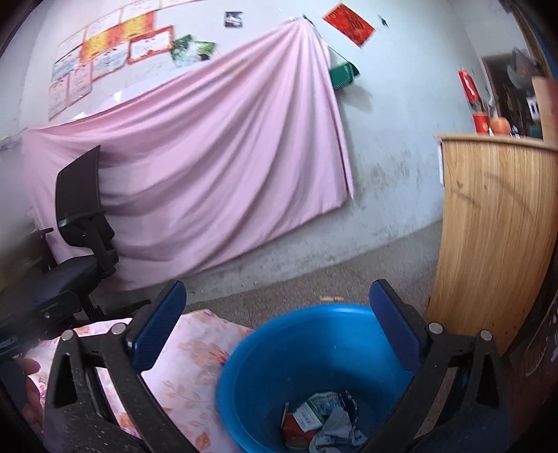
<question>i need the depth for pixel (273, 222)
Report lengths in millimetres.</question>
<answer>1033</answer>
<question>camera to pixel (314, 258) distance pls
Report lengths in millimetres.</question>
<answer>1230</answer>
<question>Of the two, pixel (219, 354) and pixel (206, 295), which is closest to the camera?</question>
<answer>pixel (219, 354)</answer>
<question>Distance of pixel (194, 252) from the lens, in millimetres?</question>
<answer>986</answer>
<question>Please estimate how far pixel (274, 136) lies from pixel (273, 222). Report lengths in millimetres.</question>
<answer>408</answer>
